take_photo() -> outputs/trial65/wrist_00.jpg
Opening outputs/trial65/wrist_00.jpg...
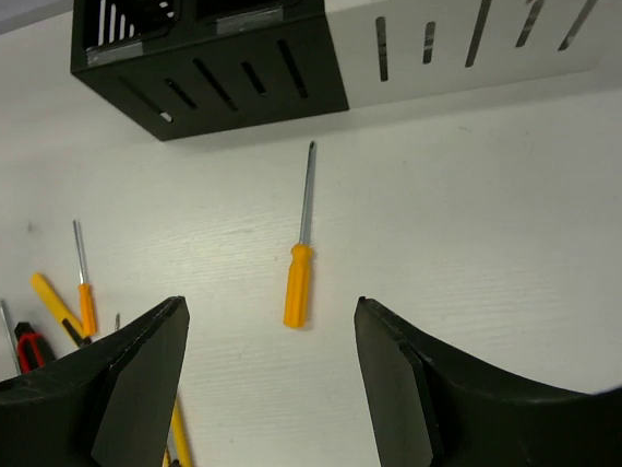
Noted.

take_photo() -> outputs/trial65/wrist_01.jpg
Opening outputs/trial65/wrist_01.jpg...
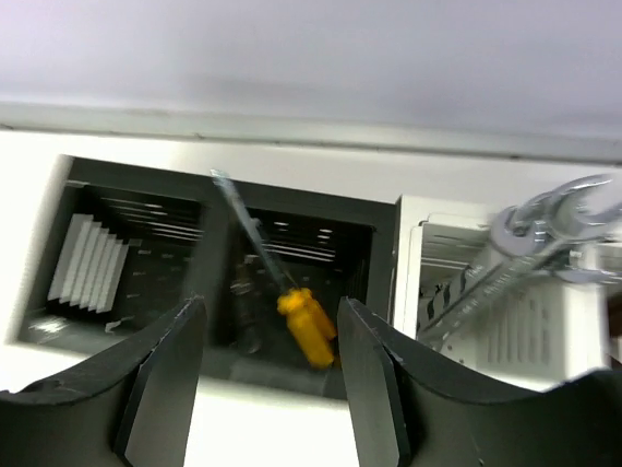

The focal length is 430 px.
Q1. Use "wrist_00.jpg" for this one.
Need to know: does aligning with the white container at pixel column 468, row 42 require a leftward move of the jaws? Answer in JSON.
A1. {"value": false}

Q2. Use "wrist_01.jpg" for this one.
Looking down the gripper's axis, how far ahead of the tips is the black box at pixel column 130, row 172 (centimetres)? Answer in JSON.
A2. {"value_cm": 11.4}

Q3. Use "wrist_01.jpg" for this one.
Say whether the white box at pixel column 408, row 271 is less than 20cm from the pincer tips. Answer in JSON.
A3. {"value": true}

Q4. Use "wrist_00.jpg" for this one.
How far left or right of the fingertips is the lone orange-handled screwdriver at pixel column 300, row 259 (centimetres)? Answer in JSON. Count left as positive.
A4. {"left_cm": -2.5}

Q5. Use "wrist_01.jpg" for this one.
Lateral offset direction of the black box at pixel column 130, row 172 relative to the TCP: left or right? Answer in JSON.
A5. {"value": "left"}

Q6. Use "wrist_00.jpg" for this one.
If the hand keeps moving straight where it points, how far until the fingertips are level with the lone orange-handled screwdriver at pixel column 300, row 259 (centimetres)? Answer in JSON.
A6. {"value_cm": 14.5}

